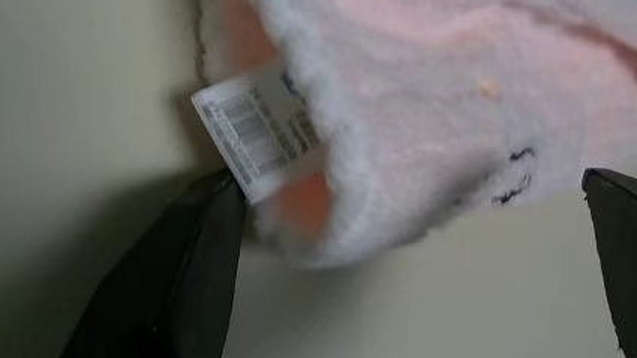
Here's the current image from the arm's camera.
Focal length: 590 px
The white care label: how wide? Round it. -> 2cm.
